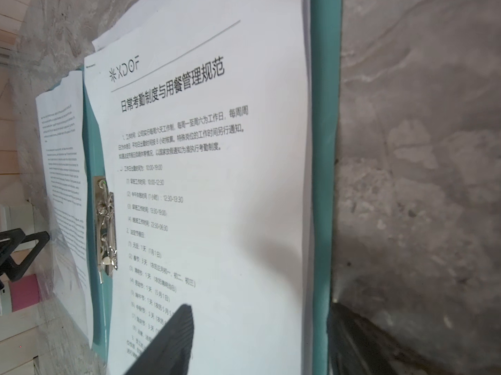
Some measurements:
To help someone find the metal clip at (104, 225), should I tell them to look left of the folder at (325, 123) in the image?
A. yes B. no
A.
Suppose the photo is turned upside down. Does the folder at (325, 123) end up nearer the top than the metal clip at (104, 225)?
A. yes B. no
B.
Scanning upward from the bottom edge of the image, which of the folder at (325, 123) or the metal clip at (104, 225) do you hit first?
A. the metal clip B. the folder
A.
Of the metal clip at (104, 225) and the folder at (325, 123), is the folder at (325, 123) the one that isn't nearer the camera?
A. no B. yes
A.
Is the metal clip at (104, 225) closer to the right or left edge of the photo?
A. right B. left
B.
